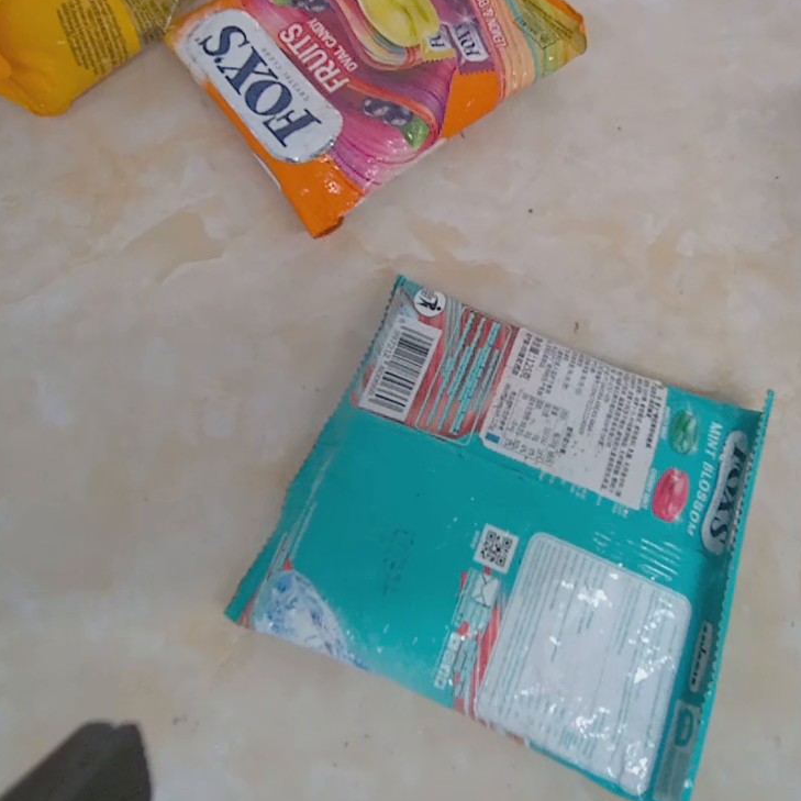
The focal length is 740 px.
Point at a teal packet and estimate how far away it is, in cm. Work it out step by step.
Position in the image: (504, 544)
Edges: (326, 423), (728, 616)
Span in pixels = √((728 − 326)² + (616 − 423)²) = 446 px
Real span ≈ 15.1 cm
Depth = focal length × real span / span in pixels = 740 × 15.1 / 446 = 25.1 cm
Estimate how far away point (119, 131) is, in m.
0.339
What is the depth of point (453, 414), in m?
0.269
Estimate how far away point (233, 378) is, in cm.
29.4
